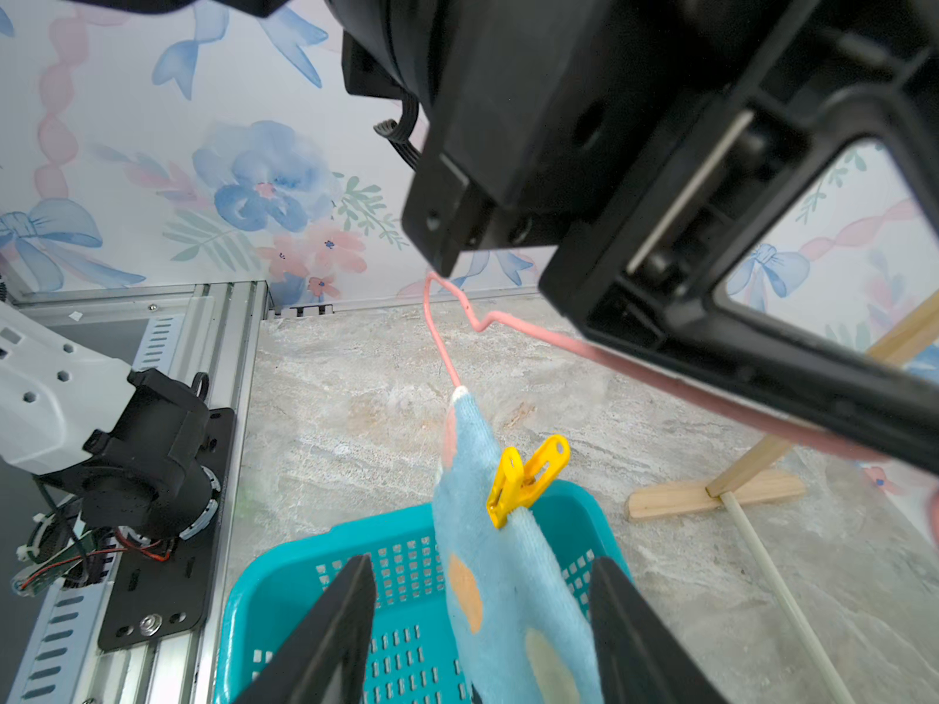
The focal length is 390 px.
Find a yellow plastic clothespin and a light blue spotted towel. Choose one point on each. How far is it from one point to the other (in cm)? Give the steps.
Yellow plastic clothespin: at (518, 487), depth ≈ 17.0 cm
Light blue spotted towel: at (522, 632), depth ≈ 17.3 cm
Gap across the image ≈ 6.1 cm
Depth gap = 17.3 - 17.0 = 0.3 cm
Distance = sqrt(gap across the image^2 + depth gap^2) = sqrt(6.1^2 + 0.3^2) = 6.1 cm
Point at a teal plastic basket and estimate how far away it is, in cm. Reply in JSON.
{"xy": [385, 531], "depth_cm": 28.3}
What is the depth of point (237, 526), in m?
0.371
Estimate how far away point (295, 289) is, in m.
0.603
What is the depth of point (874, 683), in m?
0.355
